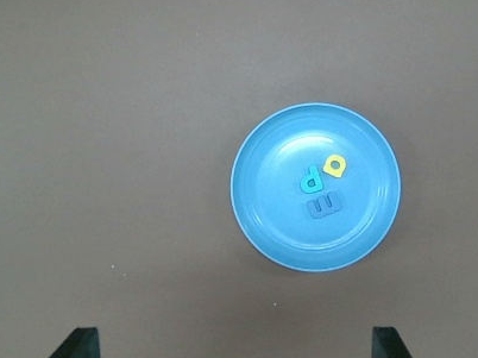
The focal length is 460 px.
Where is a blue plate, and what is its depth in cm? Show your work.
Position in the image: (316, 173)
Edge pixels: (231, 187), (400, 187)
Span in pixels = 400 - 231 = 169 px
Real span ≈ 19.6 cm
Distance = focal length * real span / span in pixels = 460 * 19.6 / 169 = 53.3 cm
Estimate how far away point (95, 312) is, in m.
0.571
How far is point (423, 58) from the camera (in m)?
0.553
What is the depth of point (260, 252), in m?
0.539
